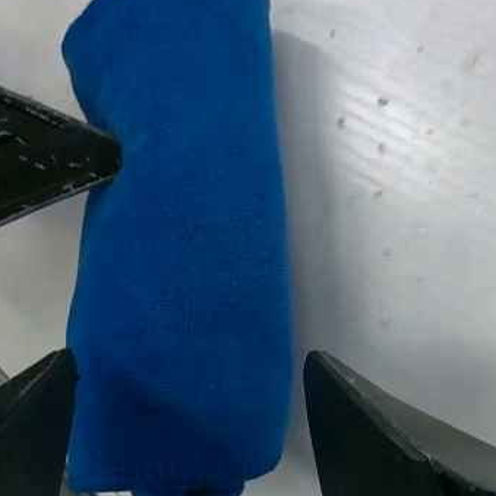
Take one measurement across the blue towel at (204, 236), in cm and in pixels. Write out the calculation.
Actual size: about 6.3 cm
Edge pixels: (83, 238), (286, 235)
Size in the image = sqrt((286 - 83)^2 + (238 - 235)^2) = 203 px
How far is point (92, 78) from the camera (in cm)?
19.0
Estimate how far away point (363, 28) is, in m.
0.20
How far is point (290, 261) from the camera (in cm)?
21.1
